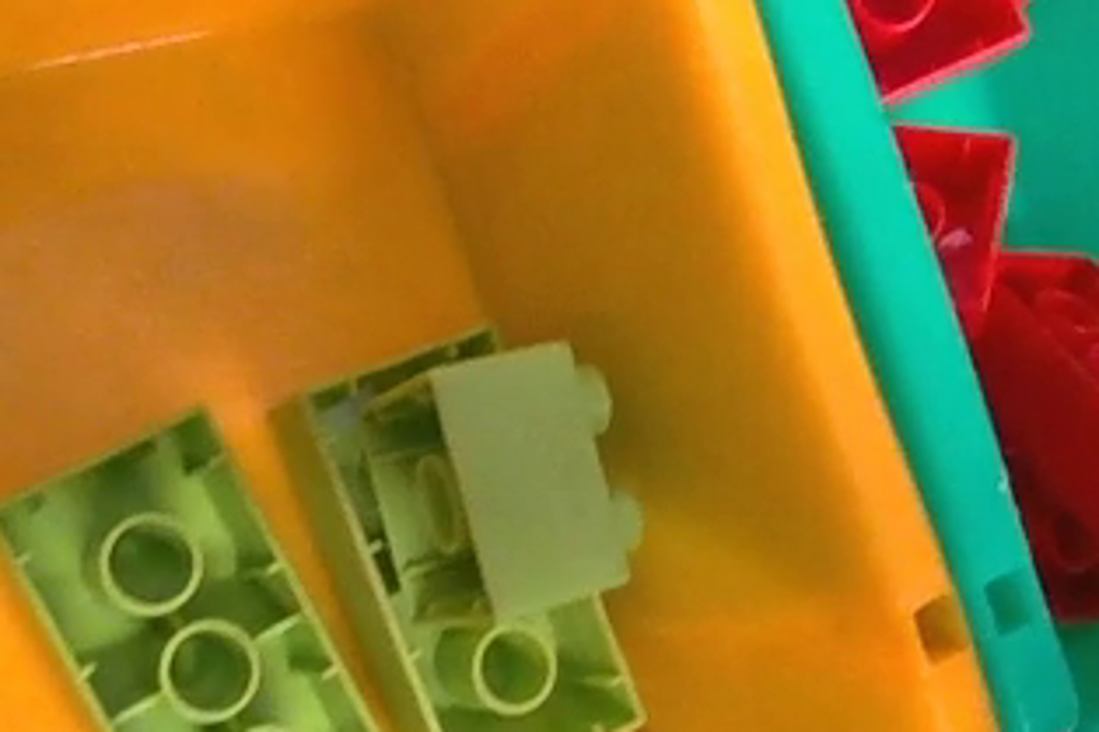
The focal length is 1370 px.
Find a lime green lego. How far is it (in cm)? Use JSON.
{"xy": [162, 590], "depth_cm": 18.1}
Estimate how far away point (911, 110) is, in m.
0.265
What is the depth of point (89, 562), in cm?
18.0
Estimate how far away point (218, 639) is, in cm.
18.1
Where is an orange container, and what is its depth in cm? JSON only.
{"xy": [22, 71], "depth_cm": 19.6}
